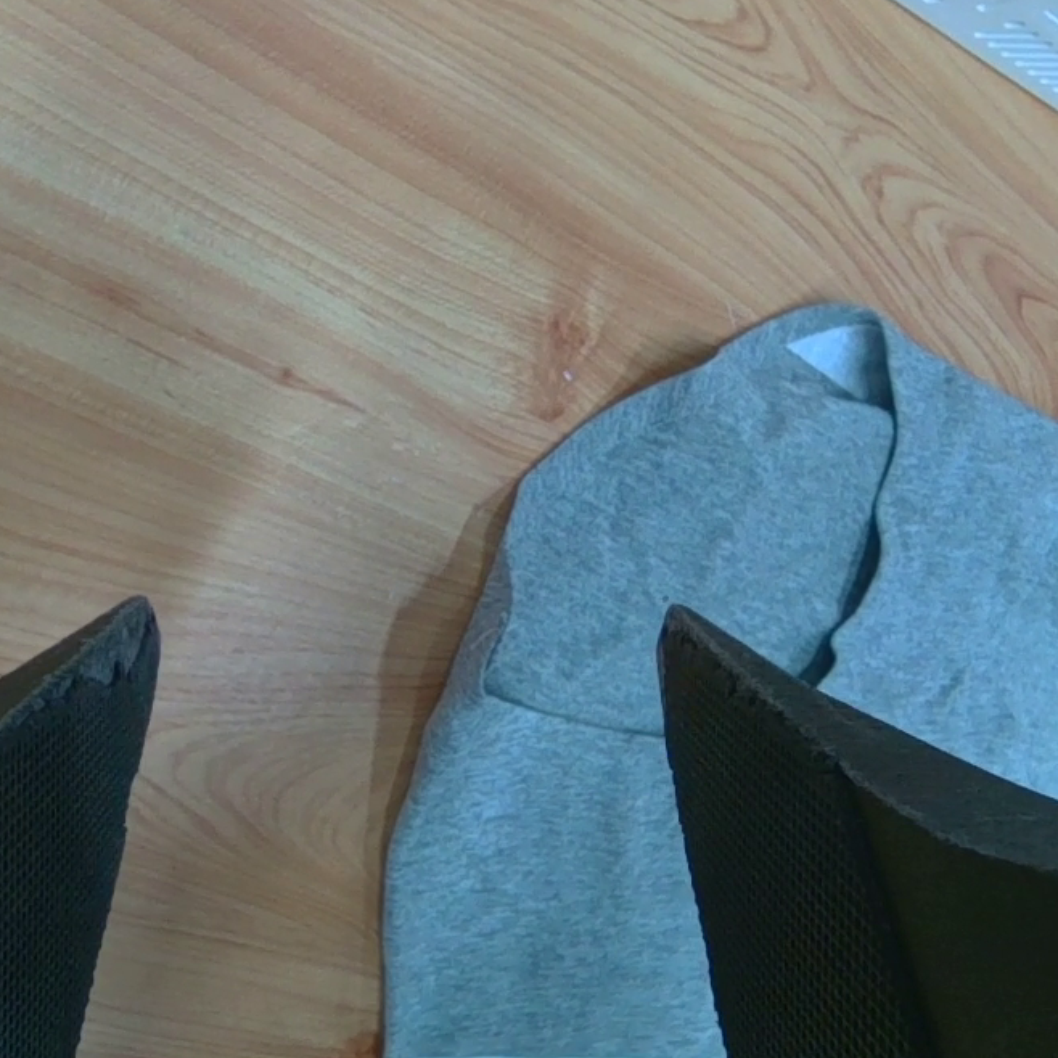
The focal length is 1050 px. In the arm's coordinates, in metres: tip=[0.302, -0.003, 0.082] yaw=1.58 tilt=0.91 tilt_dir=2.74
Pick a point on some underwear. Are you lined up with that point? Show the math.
Underwear: pixel (721, 536)
Going straight down, the gripper lands at: (242, 565)
Offset right in the picture ~ 0.127 m
Offset up in the picture ~ 0.002 m
Picture right, in the arm's axes = (cos(yaw), sin(yaw)) = (cos(1.58), sin(1.58)) = (-0.009, 1.000)
Picture up, in the arm's axes = (-sin(yaw), cos(yaw)) = (-1.000, -0.009)
Move = offset right * picture right + offset up * picture up = 0.127 * (-0.009, 1.000) + 0.002 * (-1.000, -0.009) = (-0.003, 0.127) m
Target = tip + move = (0.302, -0.003) + (-0.003, 0.127) = (0.299, 0.124) m
Length of the move = sqrt((-0.003)**2 + 0.127**2) = 0.127 m
Lined up (within 0.02 m)? 0.127 >= 0.02, so no
